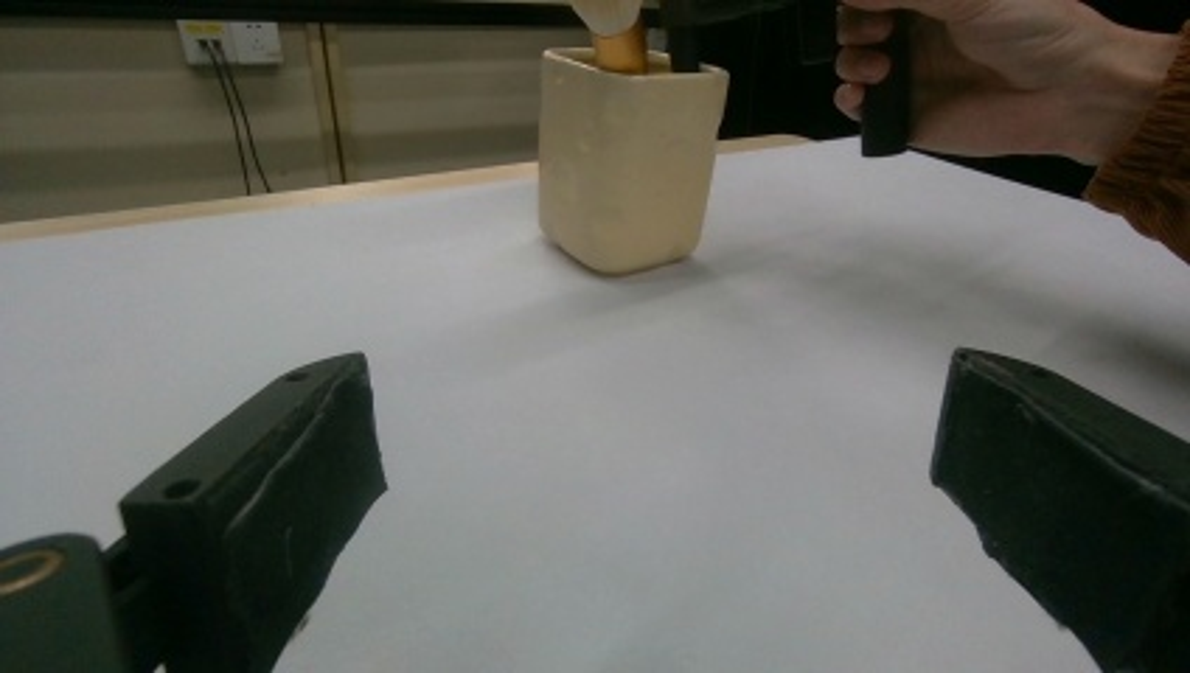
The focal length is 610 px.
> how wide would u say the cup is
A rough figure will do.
It measures about 10 cm.
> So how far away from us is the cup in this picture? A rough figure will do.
Roughly 31 cm from the viewpoint.
